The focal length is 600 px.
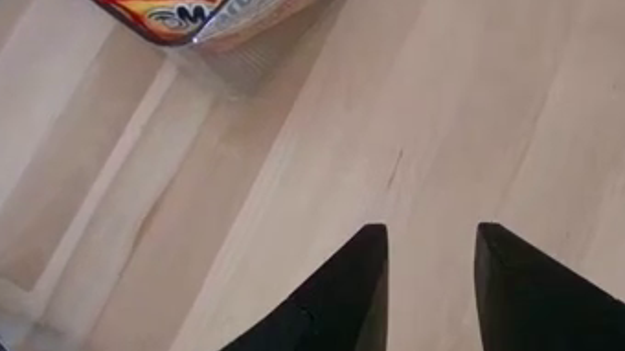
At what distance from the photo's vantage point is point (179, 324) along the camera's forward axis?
34.5 centimetres

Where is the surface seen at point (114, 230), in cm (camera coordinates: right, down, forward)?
(-11.6, 3.2, 36.9)

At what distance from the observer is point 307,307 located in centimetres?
7.3

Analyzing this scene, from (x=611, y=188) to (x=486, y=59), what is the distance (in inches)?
4.11

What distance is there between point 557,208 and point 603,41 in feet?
0.36

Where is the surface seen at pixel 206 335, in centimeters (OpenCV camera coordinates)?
(-5.7, 8.7, 34.0)

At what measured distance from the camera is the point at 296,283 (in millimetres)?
337

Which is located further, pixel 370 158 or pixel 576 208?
pixel 370 158

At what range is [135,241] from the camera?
36.4cm

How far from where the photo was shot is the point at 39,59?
415mm

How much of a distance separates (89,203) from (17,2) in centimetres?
16.5

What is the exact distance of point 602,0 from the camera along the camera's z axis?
34.6 cm

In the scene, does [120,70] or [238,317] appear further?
[120,70]

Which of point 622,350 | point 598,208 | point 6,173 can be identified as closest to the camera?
point 622,350

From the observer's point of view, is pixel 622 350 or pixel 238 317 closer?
pixel 622 350

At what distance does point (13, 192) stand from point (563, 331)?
388 mm

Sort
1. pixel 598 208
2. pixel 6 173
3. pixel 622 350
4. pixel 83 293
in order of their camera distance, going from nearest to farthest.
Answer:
pixel 622 350
pixel 598 208
pixel 83 293
pixel 6 173

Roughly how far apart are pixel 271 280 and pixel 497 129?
15.5 centimetres

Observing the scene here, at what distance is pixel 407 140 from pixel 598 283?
130mm

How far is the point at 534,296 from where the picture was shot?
0.241ft

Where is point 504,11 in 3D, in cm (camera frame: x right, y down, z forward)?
(12.1, -10.2, 35.8)

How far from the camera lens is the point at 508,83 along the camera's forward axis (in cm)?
34.4

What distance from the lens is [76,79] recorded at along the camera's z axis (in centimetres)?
40.5
